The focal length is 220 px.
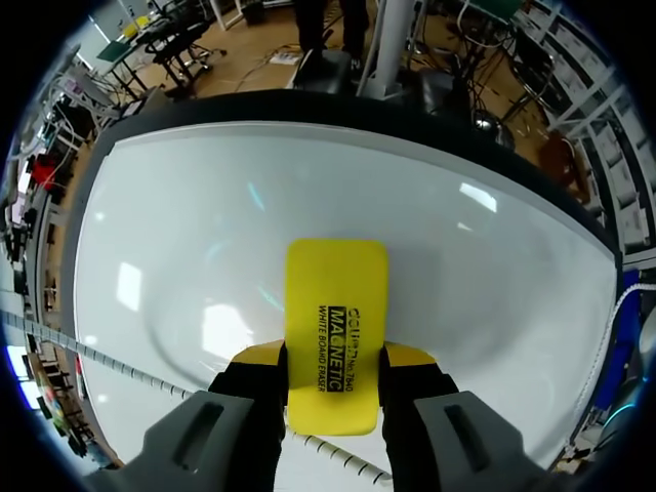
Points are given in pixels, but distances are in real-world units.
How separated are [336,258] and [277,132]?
11.3 centimetres

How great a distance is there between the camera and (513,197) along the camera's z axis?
13.1 cm

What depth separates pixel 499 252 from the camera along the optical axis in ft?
0.410

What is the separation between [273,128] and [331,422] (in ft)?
0.636

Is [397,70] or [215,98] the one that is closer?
[215,98]

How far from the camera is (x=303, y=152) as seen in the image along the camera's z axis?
5.46 inches

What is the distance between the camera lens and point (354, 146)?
13.8 cm

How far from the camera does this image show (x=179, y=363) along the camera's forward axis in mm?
118

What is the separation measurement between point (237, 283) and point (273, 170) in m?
0.079

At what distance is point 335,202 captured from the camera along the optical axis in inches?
5.22

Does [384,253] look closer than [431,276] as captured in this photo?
Yes

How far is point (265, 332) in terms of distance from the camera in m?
0.122

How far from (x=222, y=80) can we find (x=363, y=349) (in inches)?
73.84

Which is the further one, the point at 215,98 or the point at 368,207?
the point at 215,98

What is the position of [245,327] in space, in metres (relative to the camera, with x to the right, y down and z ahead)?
(-0.056, 0.048, 0.123)

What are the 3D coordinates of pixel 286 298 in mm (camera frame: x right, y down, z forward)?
(-21, 21, 92)

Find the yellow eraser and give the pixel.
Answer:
(337,319)

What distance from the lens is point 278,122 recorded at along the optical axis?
14.4cm
